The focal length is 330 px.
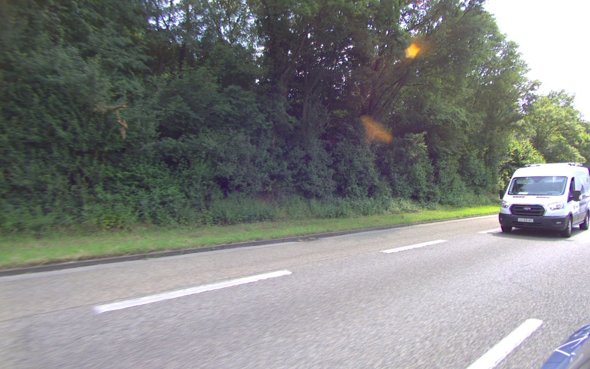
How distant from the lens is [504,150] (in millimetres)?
33290

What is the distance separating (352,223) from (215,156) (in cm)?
582

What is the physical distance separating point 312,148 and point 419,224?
5941 mm

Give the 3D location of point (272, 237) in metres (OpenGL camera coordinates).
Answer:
(-0.66, -1.48, -9.72)

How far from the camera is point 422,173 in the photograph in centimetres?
2148

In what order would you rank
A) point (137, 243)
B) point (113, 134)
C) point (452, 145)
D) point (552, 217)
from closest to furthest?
point (137, 243) < point (113, 134) < point (552, 217) < point (452, 145)

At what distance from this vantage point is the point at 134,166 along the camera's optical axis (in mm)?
10518

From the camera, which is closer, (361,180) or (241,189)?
(241,189)

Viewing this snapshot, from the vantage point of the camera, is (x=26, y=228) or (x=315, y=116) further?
(x=315, y=116)

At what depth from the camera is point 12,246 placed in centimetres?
717

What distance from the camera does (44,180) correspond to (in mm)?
8854

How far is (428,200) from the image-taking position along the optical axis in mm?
22524

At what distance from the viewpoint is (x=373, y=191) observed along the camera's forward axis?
63.6 ft

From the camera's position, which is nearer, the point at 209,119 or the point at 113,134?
the point at 113,134

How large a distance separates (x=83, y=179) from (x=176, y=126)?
141 inches

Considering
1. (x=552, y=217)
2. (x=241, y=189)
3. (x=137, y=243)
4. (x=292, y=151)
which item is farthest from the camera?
(x=292, y=151)

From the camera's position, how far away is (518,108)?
108 feet

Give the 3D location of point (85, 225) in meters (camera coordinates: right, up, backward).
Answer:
(-5.66, -1.08, -9.05)

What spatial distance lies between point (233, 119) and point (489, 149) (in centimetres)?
2878

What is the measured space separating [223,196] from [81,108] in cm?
563

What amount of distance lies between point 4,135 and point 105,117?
91.9 inches

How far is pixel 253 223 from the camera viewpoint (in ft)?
38.9

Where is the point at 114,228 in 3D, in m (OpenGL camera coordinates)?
(-5.15, -1.19, -9.53)
